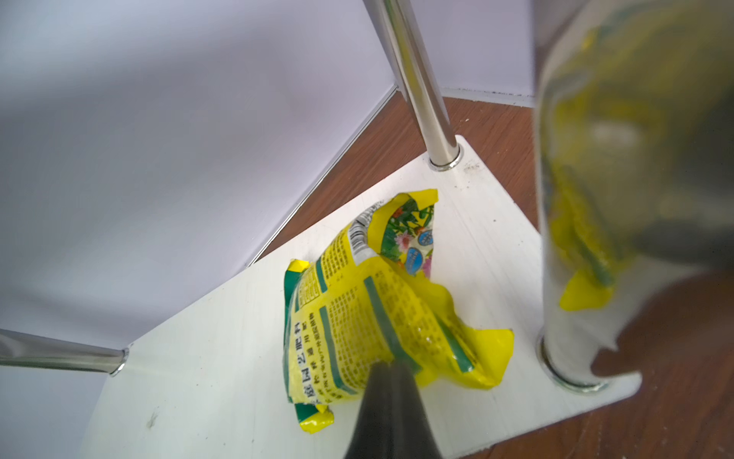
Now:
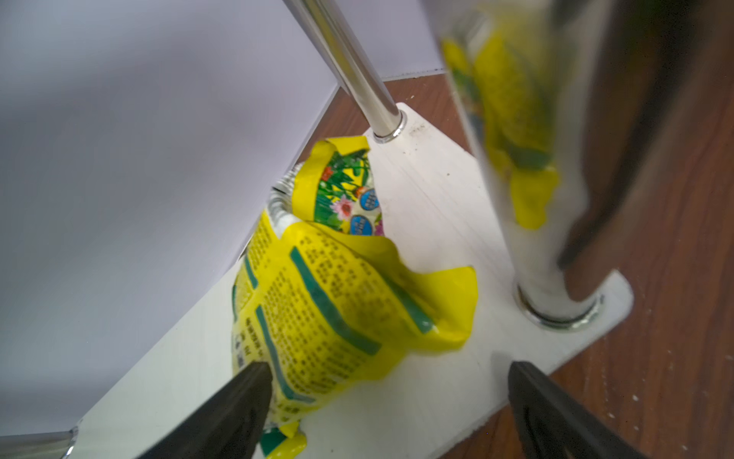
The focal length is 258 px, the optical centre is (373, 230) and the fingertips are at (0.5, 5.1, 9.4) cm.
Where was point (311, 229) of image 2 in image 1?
[385, 265]
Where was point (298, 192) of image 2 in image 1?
[373, 225]
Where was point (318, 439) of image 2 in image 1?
[344, 420]
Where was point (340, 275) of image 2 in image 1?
[404, 309]
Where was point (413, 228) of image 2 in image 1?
[454, 260]
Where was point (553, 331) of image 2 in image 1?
[564, 389]
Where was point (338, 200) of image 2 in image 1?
[401, 234]
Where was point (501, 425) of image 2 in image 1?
[498, 452]
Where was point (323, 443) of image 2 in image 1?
[348, 424]
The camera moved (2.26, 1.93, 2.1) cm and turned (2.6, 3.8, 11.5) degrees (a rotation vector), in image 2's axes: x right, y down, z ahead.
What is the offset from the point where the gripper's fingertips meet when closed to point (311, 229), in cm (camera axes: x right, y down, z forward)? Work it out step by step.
Same point in image 1: (385, 265)
Lens distortion: small
Without the rotation = (385, 265) rotated by (-2.6, -3.8, -11.5) degrees = (376, 275)
Disparity in x = 376 - 311 = 65 px
Pixels from centre = 376 - 373 = 3 px
Depth = (focal length * move right - pixels from centre * move ahead) / disparity = (258 * 2.26 - 3 * 2.1) / 65 = (583.08 - 6.3) / 65 = 576.78 / 65 = 8.9 cm
Right of the camera = (x - centre x) * depth / focal length = (311 - 373) * 8.9 / 258 = -2.1 cm
Down from the camera = (y - centre y) * depth / focal length = (229 - 230) * 8.9 / 258 = 0.0 cm
From the fingertips = (right, down, depth) - fingertips = (-2.1, 0.0, 8.9) - (0.5, 5.1, 9.4) = (-2.6, -5.1, -0.5) cm
Between the fingers? no
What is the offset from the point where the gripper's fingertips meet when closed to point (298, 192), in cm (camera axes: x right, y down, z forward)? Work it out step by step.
Same point in image 1: (373, 225)
Lens distortion: small
Without the rotation = (373, 225) rotated by (-2.6, -3.8, -11.5) degrees = (356, 238)
Disparity in x = 356 - 298 = 58 px
Pixels from centre = 356 - 373 = -17 px
Depth = (focal length * move right - pixels from centre * move ahead) / disparity = (258 * 2.26 - (-17) * 2.1) / 58 = (583.08 - (-35.7)) / 58 = 618.78 / 58 = 10.7 cm
Right of the camera ~ -3.1 cm
Down from the camera ~ -1.4 cm
From the fingertips = (right, down, depth) - fingertips = (-3.1, -1.4, 10.7) - (0.5, 5.1, 9.4) = (-3.6, -6.5, 1.3) cm
Between the fingers? no
